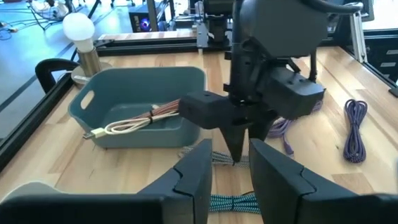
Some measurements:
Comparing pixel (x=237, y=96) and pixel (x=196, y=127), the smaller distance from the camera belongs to pixel (x=237, y=96).
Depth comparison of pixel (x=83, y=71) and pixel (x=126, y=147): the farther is pixel (x=83, y=71).
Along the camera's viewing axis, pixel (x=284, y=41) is 7.2 in out.
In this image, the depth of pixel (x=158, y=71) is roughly 17.1 in.
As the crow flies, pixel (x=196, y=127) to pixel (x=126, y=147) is 4.8 in.
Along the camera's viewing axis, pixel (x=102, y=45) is 27.8 in out.
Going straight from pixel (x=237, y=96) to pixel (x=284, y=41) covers 3.5 in.
